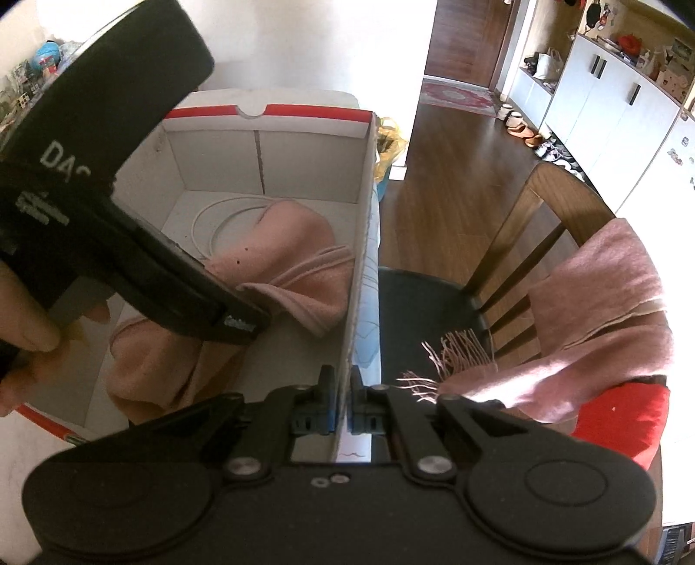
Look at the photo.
**Tell me whether the point at (532,58) is closer to the camera than the point at (405,36).**
Nope

**Between the point at (405,36) and the point at (499,389), how far is it (mm)? Answer in a sentence.**
Measured in 3D, the distance from the point at (499,389) to the point at (405,36) is 1154 millimeters.

**What's the z-distance of the point at (499,389) from the camera (mm)? Answer in a sentence.**
Along the camera's viewing axis, the point at (499,389) is 434 millimeters out.

**What is the depth value of the point at (393,217) (mm)? Answer in a sentence.**
The depth of the point at (393,217) is 1359 millimeters.

**Which is at less depth: the point at (530,199) or the point at (459,146)? Answer in a sentence.**
Between the point at (530,199) and the point at (459,146), the one that comes first in depth is the point at (530,199).

